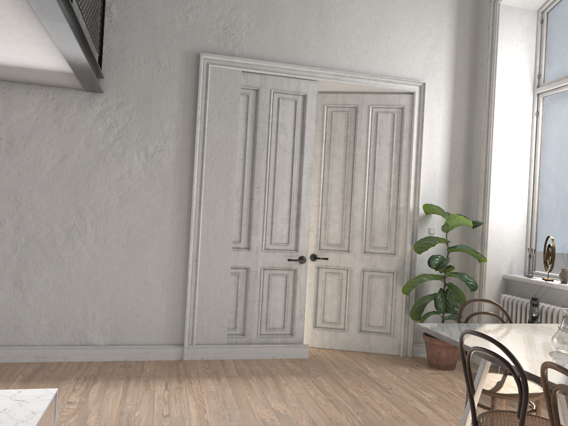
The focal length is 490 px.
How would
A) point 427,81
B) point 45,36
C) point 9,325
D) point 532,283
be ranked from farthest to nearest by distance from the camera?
point 427,81 > point 532,283 > point 9,325 > point 45,36

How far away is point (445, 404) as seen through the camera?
386cm

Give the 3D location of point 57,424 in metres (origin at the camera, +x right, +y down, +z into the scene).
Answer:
(-1.44, 1.32, 3.13)

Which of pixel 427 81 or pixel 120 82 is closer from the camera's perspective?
pixel 120 82

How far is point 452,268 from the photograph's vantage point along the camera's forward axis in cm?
513

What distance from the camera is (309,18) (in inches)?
196

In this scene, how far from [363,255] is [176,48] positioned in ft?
9.29

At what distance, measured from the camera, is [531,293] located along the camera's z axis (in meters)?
4.80

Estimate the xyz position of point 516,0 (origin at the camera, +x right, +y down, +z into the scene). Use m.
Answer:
(2.38, -2.22, 5.04)

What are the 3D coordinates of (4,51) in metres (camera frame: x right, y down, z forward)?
(-1.98, -1.17, 3.49)

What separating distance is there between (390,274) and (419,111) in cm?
177

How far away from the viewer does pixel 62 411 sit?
334 centimetres

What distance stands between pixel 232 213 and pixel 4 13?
8.34 ft

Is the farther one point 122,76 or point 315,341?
point 315,341

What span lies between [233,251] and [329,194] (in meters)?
1.29

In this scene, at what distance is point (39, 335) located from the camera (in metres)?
4.40

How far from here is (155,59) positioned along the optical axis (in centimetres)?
462

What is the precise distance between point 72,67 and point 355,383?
3.44 meters

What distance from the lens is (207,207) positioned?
474 cm

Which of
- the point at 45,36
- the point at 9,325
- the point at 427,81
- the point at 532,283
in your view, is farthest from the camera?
the point at 427,81

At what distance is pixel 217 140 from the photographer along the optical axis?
15.6 ft

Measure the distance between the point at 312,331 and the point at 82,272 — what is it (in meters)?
2.45

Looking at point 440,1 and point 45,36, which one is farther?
point 440,1
